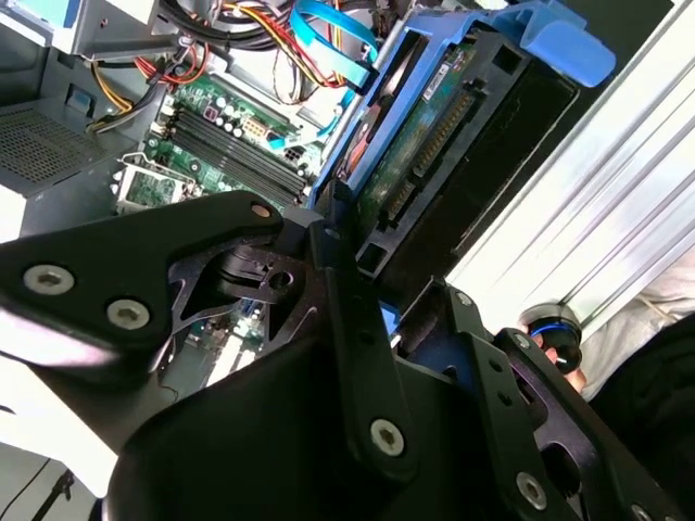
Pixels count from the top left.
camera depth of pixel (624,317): 29 inches
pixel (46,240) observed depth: 3 inches
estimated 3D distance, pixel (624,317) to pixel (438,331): 30 inches
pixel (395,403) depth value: 3 inches
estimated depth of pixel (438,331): 5 inches
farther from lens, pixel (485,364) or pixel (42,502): pixel (42,502)
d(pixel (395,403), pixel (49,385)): 2 inches
